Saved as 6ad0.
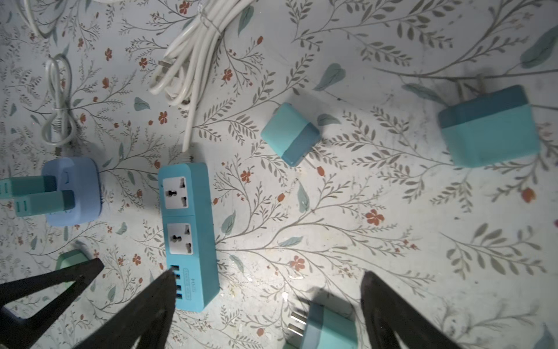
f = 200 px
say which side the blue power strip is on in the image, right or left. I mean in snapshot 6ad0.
left
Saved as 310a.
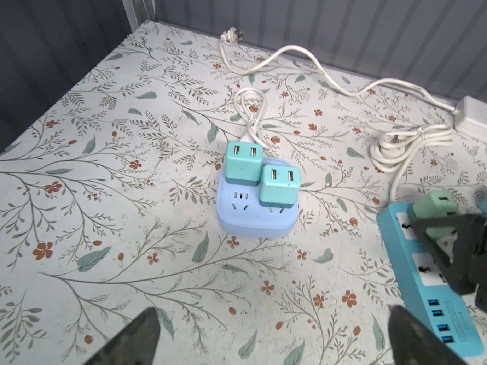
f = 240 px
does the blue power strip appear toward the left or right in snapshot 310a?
right
